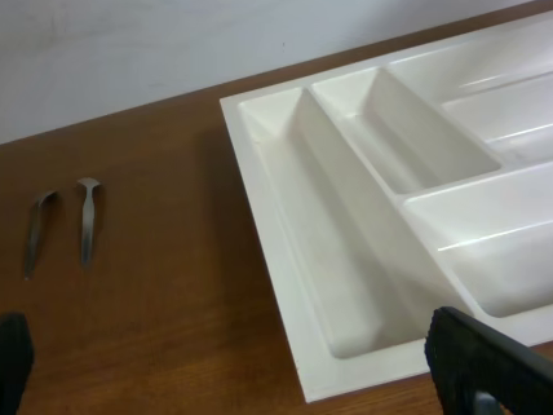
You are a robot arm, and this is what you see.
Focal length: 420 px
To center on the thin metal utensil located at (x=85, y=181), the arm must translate left.
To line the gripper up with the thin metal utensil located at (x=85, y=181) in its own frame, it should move 0.17 meters left and 0.14 meters down.
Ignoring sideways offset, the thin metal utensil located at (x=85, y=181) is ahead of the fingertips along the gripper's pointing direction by 0.36 meters.
